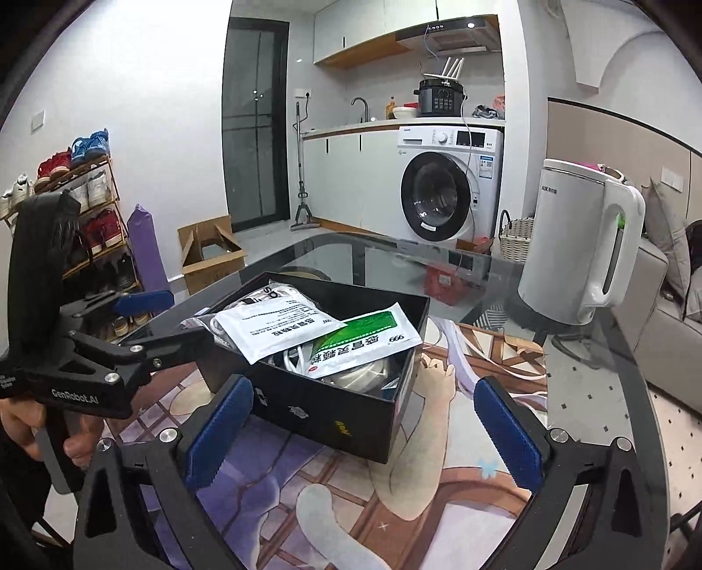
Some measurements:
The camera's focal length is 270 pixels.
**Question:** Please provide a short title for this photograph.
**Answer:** Open Box of Packets on a Glass Table

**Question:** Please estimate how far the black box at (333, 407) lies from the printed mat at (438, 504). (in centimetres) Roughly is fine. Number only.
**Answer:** 10

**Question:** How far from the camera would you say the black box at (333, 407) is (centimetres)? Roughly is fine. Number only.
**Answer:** 15

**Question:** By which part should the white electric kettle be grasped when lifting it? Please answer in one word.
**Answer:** Handle

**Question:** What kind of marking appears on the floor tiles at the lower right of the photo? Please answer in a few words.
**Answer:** Small dark spots

